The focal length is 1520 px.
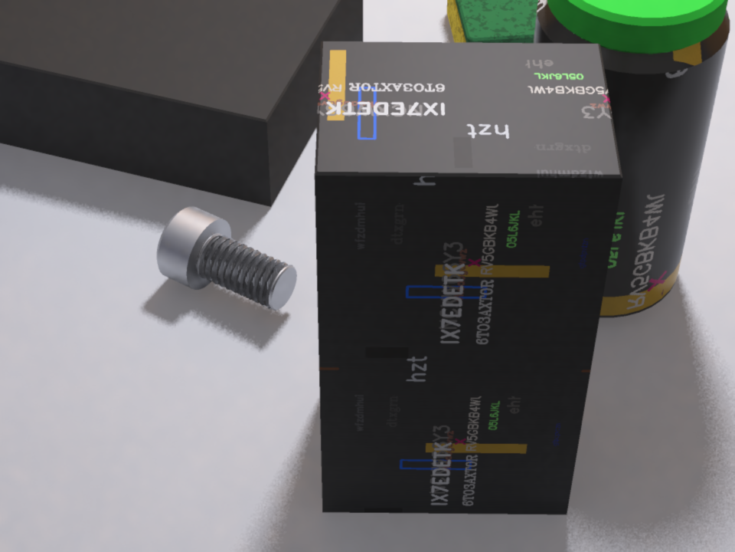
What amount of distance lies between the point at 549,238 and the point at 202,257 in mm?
201

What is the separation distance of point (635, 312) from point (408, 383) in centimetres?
14.9

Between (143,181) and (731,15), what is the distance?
0.31 meters

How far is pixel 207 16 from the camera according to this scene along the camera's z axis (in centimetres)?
68.0

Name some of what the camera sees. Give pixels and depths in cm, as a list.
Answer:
- bolt (221, 260): 60.8 cm

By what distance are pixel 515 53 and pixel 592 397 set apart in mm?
168

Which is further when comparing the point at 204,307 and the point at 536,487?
the point at 204,307

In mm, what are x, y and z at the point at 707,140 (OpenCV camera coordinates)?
(156, -62, 698)

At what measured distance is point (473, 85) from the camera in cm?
46.3

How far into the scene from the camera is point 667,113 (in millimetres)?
538

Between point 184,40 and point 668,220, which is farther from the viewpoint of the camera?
point 184,40

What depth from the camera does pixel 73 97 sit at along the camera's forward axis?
656 mm

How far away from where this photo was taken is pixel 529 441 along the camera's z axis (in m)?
0.52

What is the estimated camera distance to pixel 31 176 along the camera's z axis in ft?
2.22

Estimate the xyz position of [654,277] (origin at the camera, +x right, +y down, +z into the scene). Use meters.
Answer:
(0.113, 0.001, 0.601)

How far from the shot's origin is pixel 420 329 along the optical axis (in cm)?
47.9

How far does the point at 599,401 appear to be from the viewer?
0.59m

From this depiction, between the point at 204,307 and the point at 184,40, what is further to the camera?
the point at 184,40
